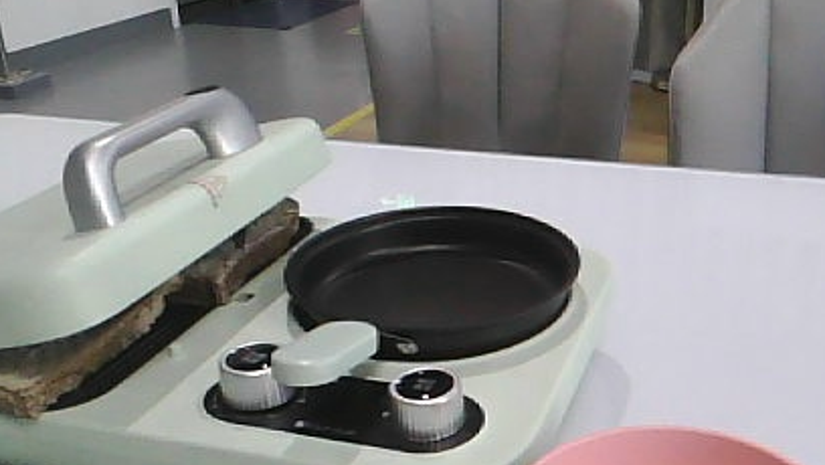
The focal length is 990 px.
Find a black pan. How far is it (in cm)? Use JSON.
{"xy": [455, 282], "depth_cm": 57.9}
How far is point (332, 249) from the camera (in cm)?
58.5
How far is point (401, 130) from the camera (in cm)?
181.2
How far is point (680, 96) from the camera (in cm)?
127.8
